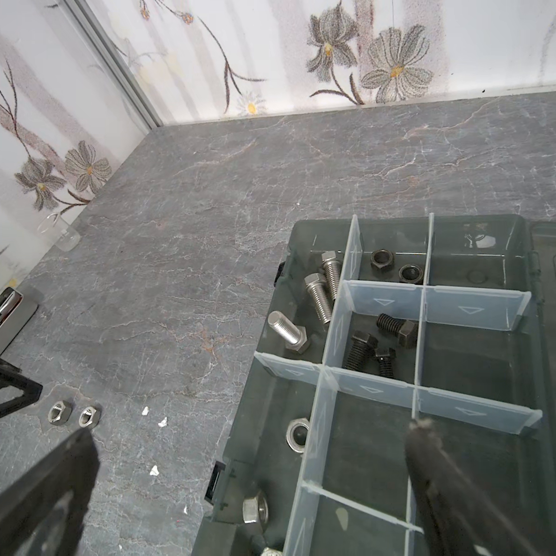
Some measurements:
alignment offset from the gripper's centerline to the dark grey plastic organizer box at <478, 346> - 18.5 centimeters to the right and 7.5 centimeters down
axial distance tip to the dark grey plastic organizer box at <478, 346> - 13.8 centimeters
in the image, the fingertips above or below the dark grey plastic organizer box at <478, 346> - below
